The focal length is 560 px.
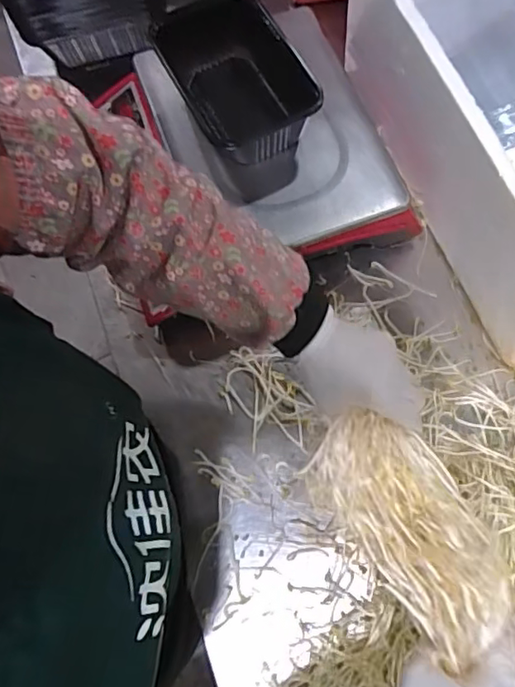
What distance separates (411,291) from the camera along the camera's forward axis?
64.7 cm

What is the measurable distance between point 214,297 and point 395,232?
272 mm

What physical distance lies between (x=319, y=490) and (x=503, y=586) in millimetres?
222

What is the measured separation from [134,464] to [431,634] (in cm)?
25.5

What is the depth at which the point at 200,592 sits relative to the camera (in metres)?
0.58

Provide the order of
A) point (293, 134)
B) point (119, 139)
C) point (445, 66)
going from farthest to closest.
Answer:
point (293, 134) → point (445, 66) → point (119, 139)

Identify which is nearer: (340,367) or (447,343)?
(340,367)

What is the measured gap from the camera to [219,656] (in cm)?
56.8

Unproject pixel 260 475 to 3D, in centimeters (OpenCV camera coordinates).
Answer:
(0.8, 13.9, 60.4)

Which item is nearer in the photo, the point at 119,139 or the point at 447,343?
the point at 119,139

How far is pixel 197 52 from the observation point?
633 millimetres

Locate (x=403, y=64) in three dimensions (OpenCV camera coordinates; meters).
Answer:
(0.158, -0.297, 0.575)

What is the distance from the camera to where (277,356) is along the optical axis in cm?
63.1

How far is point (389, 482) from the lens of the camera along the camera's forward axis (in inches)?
17.55

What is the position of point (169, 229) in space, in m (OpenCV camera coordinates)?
(-0.060, -0.083, 0.415)

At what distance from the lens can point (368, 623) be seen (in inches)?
21.47

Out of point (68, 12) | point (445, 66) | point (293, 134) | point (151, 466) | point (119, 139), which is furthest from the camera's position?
point (68, 12)

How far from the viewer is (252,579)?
1.872 feet

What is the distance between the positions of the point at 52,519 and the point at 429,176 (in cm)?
53.1

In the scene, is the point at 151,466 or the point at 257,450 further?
the point at 257,450

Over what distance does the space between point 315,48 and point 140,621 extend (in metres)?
0.57

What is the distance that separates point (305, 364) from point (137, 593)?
206mm

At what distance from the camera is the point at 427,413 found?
60.3 centimetres
